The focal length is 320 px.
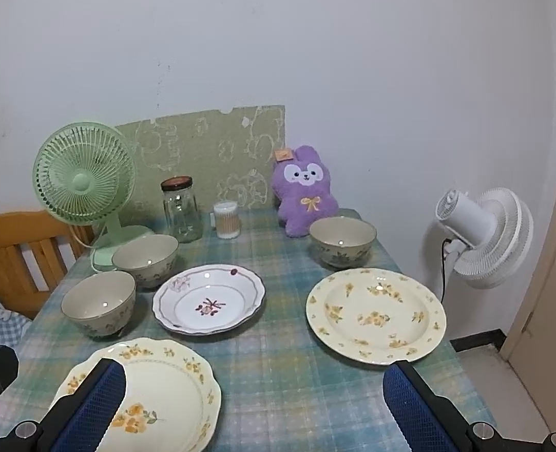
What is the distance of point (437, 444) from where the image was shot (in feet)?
0.21

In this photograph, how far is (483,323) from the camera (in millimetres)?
1174

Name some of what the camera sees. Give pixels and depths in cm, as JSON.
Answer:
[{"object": "smaller yellow-flowered plate", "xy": [376, 315], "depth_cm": 45.2}, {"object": "white fan", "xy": [484, 237], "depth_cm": 70.1}, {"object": "dark red motif", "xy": [210, 309], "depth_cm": 48.1}]

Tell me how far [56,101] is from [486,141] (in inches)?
48.49

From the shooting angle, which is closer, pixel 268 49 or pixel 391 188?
pixel 268 49

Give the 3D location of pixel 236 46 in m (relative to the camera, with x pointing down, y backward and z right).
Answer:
(-0.431, -0.663, -0.088)

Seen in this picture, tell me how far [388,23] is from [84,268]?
37.70 inches

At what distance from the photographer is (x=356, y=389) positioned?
1.105ft

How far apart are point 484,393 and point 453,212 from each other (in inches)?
35.35

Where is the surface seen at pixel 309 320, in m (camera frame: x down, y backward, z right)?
(0.126, -0.412, 0.043)

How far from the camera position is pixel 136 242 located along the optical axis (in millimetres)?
578

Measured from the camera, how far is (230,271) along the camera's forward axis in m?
0.54

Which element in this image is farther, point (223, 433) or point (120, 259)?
point (120, 259)

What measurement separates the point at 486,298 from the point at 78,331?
1.40 metres

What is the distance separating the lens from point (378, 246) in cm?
65.6

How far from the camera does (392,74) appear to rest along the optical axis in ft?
2.37

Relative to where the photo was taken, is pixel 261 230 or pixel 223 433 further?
pixel 261 230

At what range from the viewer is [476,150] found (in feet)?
2.70
